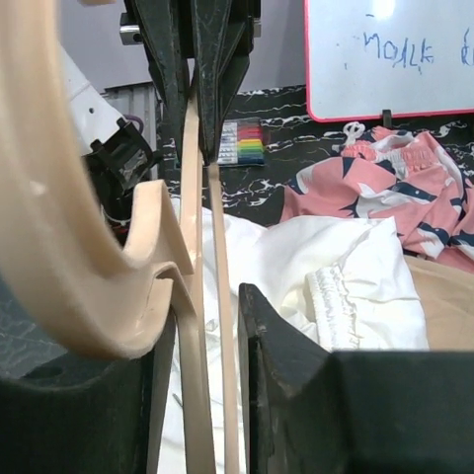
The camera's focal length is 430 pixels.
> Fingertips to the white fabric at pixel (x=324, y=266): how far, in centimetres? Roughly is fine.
~36 centimeters.
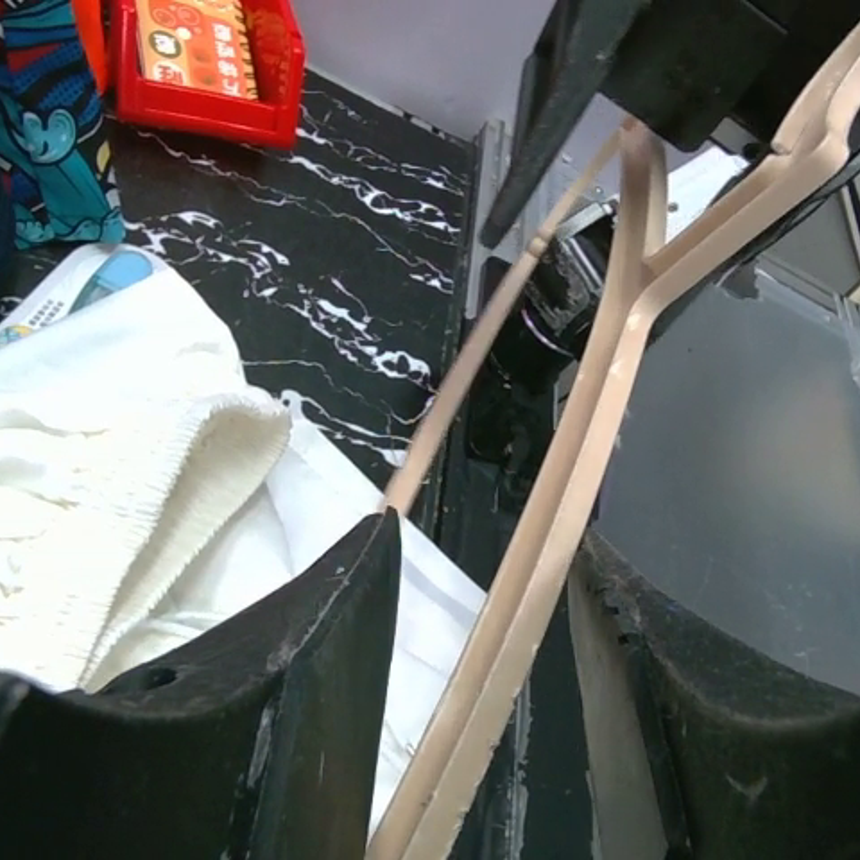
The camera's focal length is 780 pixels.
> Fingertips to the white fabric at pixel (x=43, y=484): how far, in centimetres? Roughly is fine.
~24 centimeters.
